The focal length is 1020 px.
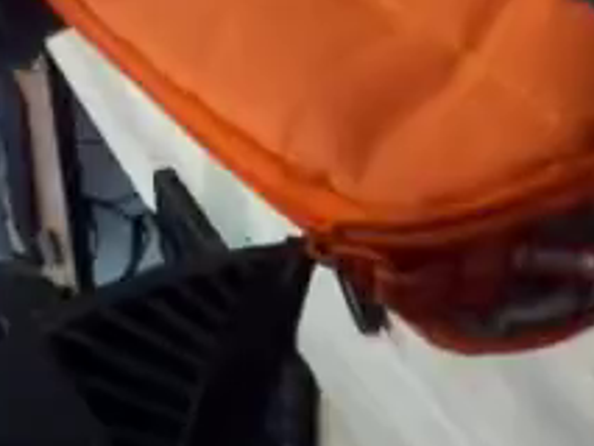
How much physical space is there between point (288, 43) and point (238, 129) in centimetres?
2.2

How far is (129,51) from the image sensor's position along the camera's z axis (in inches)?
10.03

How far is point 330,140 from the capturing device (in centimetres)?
20.0

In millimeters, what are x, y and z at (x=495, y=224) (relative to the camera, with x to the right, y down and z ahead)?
(35, 0, 182)

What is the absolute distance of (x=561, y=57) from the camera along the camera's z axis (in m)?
0.189

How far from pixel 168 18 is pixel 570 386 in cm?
15.5

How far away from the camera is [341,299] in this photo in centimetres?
45.0

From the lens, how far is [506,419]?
0.344 metres

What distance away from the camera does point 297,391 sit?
520mm

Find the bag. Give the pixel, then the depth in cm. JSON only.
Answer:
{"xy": [383, 71], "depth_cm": 20.7}

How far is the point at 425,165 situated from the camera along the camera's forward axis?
189 mm

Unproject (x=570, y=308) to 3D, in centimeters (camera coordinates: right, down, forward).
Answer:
(5.4, 1.7, 19.8)

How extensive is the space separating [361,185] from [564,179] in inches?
1.50

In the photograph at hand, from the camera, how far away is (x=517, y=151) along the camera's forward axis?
0.599 feet
